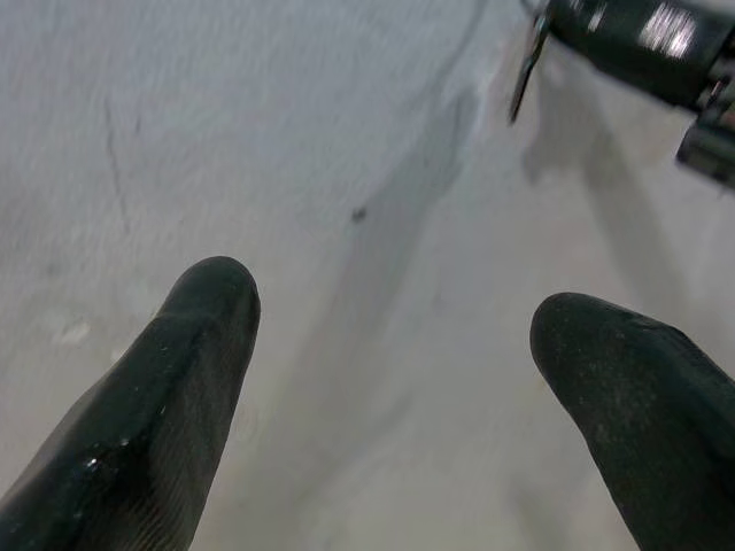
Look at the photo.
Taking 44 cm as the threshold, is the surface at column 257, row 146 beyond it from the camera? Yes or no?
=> no
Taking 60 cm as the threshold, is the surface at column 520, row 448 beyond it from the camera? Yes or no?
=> no
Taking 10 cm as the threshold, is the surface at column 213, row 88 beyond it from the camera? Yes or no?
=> yes
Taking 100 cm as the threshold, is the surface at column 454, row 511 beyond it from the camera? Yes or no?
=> no
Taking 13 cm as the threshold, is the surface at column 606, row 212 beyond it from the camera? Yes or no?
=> yes
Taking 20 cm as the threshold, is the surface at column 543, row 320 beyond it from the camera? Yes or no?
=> no
